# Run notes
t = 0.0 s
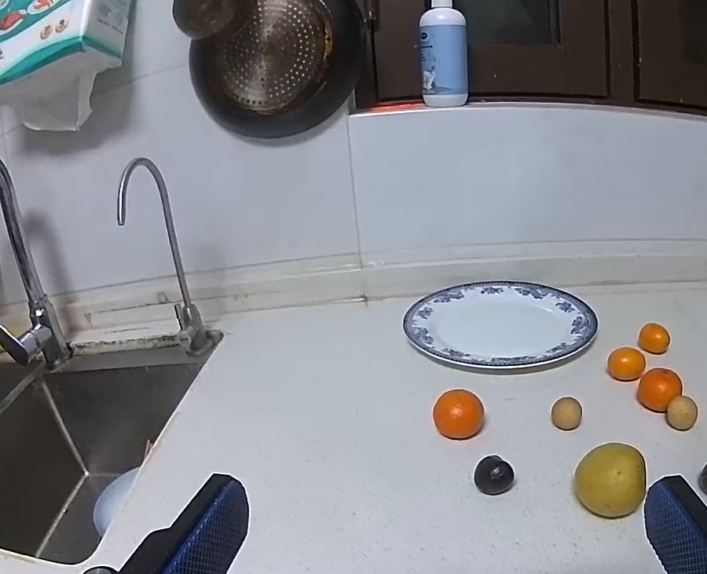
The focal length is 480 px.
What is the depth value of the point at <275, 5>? 19.7 inches
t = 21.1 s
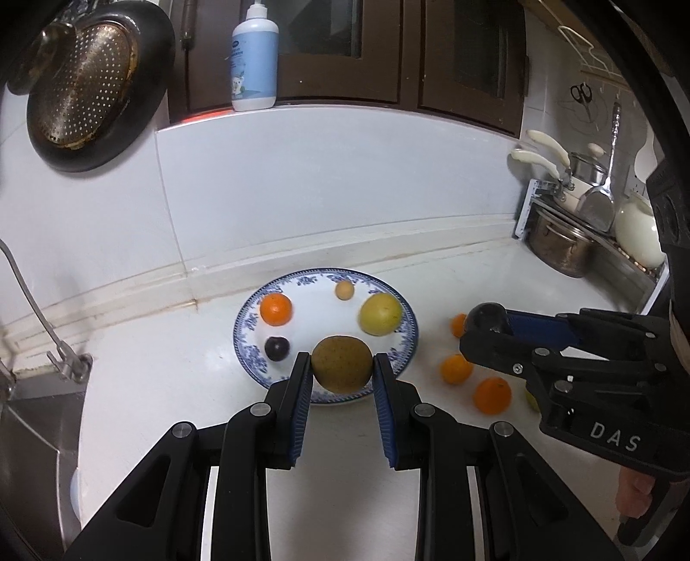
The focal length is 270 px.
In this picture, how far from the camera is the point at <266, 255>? 14.6 inches
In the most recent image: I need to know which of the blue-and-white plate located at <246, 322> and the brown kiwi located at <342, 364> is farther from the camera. the blue-and-white plate
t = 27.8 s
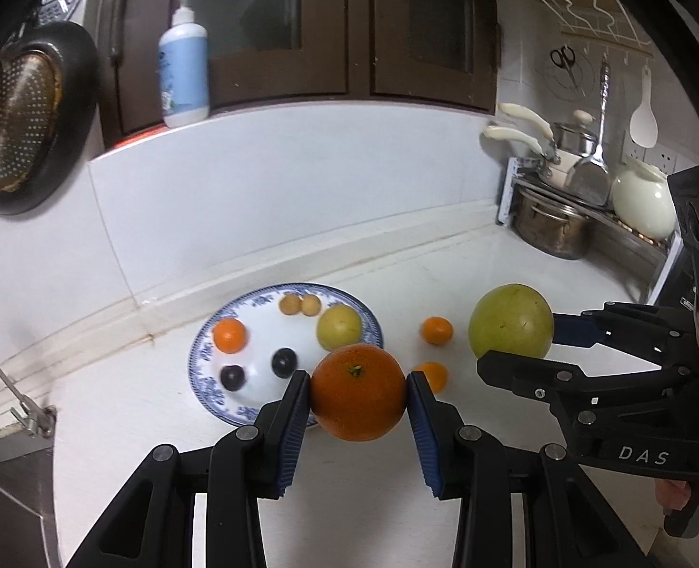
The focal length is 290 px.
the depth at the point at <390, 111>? 14.6 inches
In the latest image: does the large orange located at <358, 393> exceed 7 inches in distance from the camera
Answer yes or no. no
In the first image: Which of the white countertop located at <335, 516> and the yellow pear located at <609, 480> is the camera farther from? the white countertop
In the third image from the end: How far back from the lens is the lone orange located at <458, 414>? 13.9 inches
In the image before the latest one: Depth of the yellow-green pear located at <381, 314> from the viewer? 11.3 inches
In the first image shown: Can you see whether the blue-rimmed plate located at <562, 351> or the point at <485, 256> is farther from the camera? the point at <485, 256>
